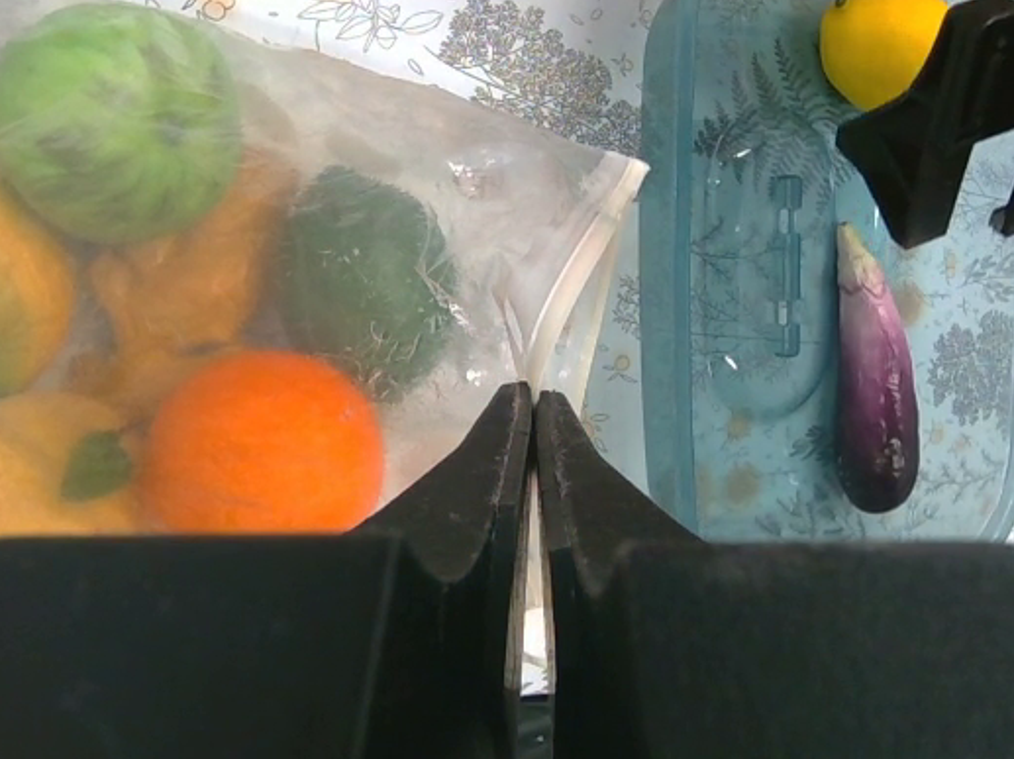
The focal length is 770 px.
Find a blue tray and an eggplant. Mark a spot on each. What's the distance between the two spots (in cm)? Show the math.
Blue tray: pixel (748, 191), depth ≈ 43.3 cm
Eggplant: pixel (879, 430), depth ≈ 44.4 cm
Gap in the image plane ≈ 15.8 cm
Depth gap = 44.4 − 43.3 = 1.1 cm
Straight-line distance = √(gap in the image plane² + depth gap²) = √(15.8² + 1.1²) = 15.8 cm
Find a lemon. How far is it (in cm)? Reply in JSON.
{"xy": [879, 28], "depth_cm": 39.6}
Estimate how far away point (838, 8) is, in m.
0.41
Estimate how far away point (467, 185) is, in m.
0.35
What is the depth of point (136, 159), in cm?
25.1
